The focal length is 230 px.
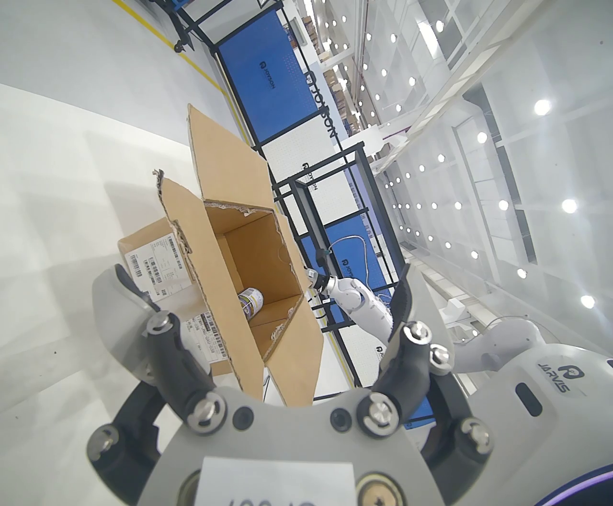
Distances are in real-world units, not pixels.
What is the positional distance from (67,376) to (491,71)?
19.159 feet

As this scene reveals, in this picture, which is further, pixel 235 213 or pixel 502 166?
pixel 502 166

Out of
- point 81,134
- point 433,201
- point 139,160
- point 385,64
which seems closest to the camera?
point 81,134

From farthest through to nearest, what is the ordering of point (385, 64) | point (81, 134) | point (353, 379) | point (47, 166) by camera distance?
point (385, 64) > point (353, 379) > point (81, 134) > point (47, 166)

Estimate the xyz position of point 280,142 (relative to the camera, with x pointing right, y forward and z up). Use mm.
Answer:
(-169, 3173, 1601)

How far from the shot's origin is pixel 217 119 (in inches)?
99.11

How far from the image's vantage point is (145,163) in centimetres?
44.0

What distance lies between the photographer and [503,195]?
4.099 meters

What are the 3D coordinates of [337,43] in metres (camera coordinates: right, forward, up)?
(0.929, 4.560, 4.462)

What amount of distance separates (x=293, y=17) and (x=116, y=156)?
4.008 m

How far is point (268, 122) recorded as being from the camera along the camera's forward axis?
10.335 ft

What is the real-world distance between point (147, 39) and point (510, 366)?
9.477 feet

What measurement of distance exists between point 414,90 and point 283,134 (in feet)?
11.242

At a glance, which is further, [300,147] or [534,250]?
[534,250]

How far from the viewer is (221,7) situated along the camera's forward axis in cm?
232.5

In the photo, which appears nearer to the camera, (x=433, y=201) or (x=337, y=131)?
(x=337, y=131)

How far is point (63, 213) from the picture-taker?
0.275 metres

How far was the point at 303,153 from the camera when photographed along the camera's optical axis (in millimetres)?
3131

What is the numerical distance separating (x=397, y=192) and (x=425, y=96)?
2327 millimetres

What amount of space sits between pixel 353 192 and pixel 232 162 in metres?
2.989

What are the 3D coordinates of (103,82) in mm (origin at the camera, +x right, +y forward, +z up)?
(-1081, 1200, 995)

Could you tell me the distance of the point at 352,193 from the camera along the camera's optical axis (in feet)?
10.251

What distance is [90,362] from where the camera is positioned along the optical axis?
24.6 cm
